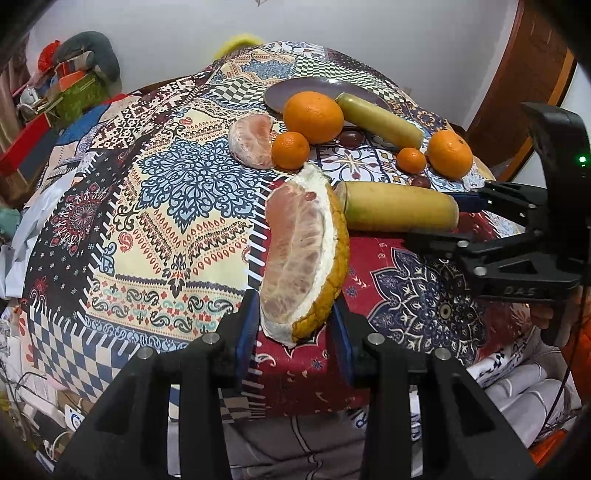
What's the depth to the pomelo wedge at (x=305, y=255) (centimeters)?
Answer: 11.6 cm.
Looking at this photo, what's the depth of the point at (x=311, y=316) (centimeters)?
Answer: 9.5 cm.
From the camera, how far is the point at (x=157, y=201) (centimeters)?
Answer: 15.3 cm.
